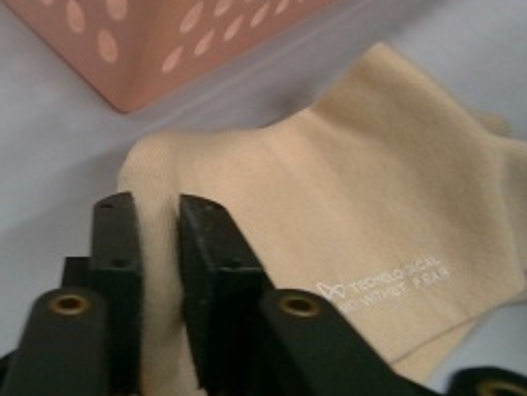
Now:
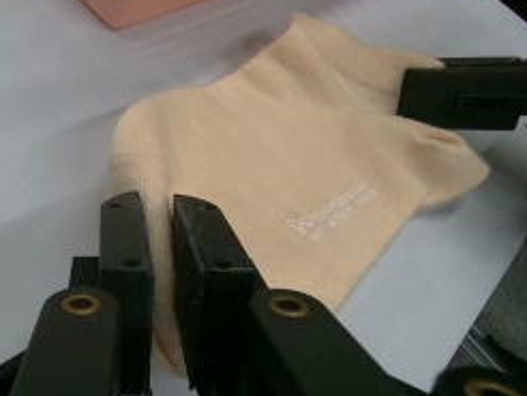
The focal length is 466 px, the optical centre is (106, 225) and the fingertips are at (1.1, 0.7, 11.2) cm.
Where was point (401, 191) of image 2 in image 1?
[489, 278]
